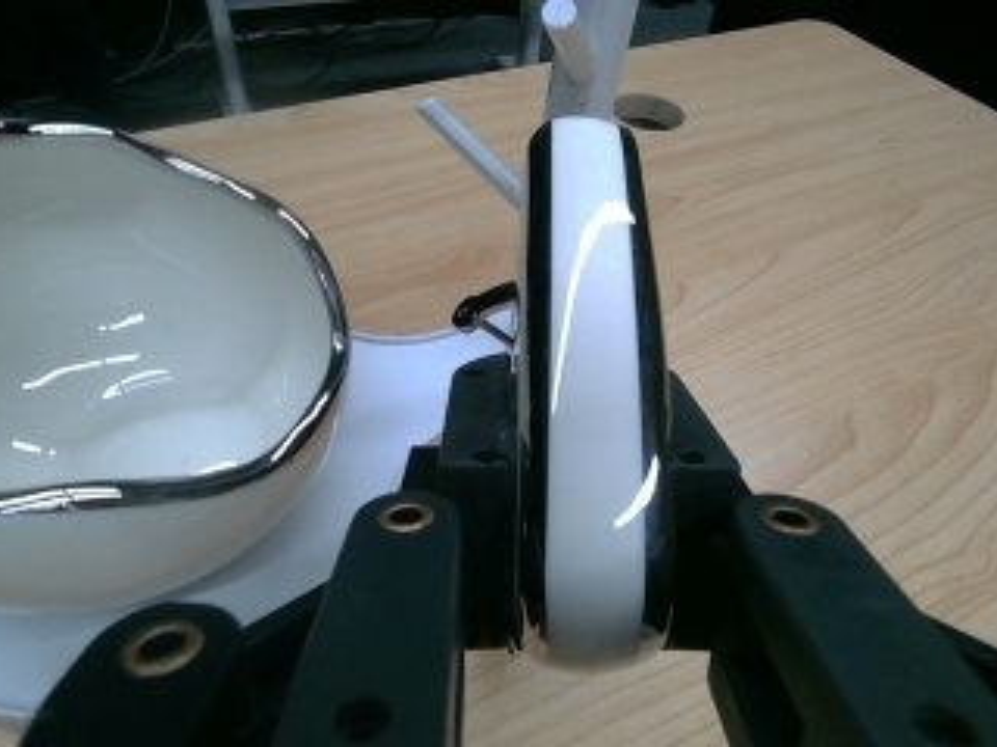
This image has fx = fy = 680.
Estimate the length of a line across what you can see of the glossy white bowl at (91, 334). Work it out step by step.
Actual size: about 13.1 cm
Edges: (90, 129), (90, 605)
Apparent size = 605 - 129 = 476 px
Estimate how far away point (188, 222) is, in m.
0.218
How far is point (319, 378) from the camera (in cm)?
21.0
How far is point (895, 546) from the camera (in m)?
0.248
